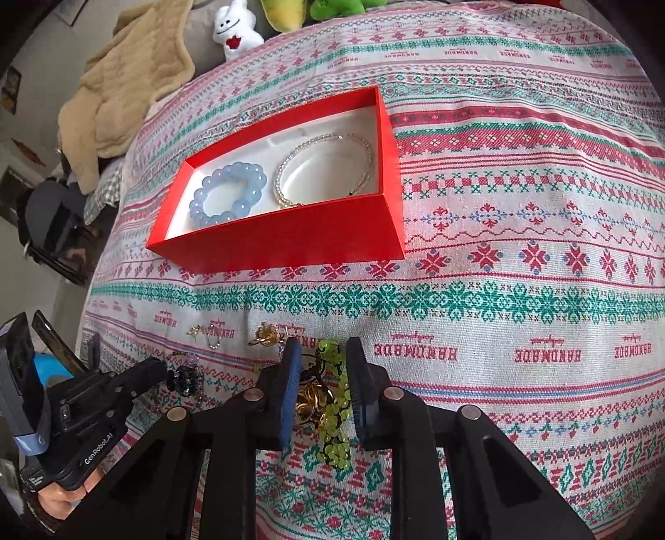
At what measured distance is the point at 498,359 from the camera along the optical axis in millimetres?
97

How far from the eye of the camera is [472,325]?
0.345 feet

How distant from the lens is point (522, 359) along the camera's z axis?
3.57 inches

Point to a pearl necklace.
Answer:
[324,165]

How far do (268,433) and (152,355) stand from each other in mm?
201

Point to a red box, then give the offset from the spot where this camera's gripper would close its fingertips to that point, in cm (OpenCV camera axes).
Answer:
(290, 241), offset (-2.0, -5.7, 0.6)

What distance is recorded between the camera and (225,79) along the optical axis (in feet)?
1.06

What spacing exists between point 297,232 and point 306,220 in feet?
0.04

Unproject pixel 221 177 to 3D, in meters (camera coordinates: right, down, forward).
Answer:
(-0.082, -0.081, 0.179)

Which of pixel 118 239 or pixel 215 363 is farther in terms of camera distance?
pixel 118 239

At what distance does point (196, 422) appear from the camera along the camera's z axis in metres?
0.07

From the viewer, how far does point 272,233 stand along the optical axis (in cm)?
12.9

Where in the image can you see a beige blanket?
(124, 87)

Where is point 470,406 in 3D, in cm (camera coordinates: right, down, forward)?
(4.8, 4.2, 6.7)

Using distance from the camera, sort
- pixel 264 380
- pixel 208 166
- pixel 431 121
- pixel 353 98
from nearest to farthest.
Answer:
pixel 264 380 < pixel 353 98 < pixel 431 121 < pixel 208 166

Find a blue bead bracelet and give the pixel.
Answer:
[228,195]

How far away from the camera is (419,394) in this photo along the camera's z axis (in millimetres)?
108

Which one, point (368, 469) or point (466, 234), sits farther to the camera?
point (466, 234)

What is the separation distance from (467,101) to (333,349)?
21.4cm

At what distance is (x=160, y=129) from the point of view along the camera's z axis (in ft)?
1.38

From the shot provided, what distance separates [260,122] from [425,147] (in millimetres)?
122
